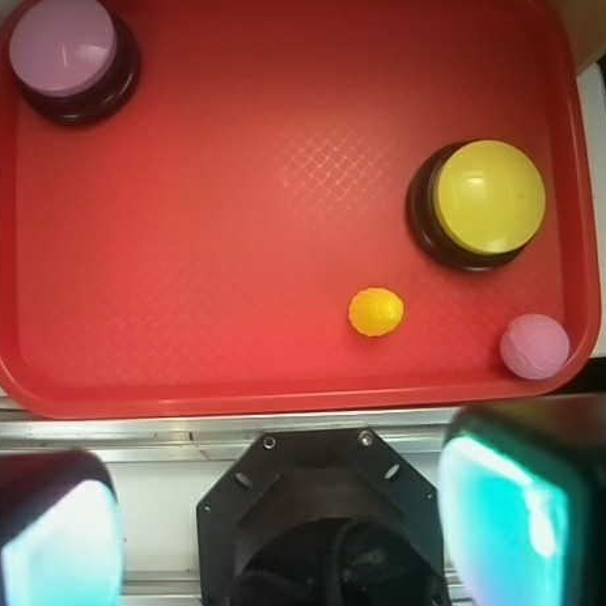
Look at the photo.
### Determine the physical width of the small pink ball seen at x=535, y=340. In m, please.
Roughly 0.043m.

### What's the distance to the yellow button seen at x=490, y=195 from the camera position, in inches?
Roughly 10.2in.

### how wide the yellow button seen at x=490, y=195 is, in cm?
Roughly 7.1cm.

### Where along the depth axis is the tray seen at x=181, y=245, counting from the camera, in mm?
Roughly 298mm.

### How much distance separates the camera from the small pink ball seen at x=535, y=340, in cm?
Roughly 26.9cm.

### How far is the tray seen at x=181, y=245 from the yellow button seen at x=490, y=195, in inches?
Roughly 8.0in.

